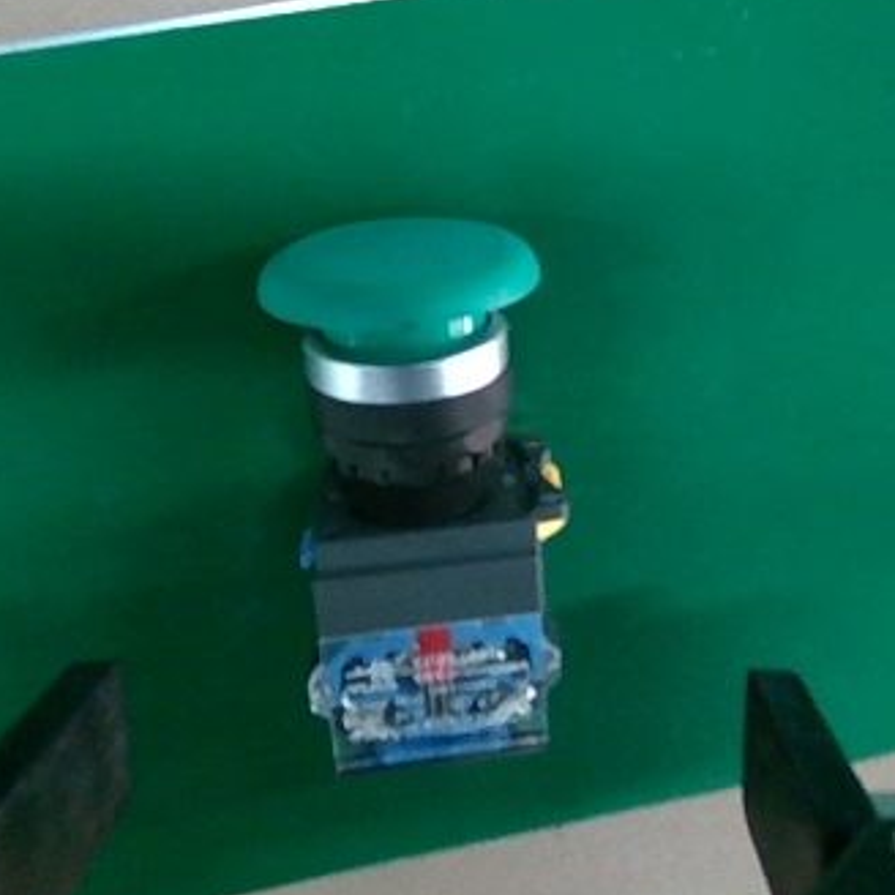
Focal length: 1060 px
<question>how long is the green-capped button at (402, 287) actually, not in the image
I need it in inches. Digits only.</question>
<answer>1.5</answer>
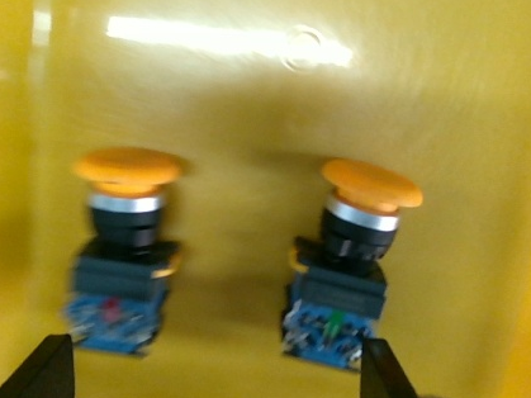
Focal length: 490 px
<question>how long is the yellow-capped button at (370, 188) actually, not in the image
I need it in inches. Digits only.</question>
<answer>1.5</answer>
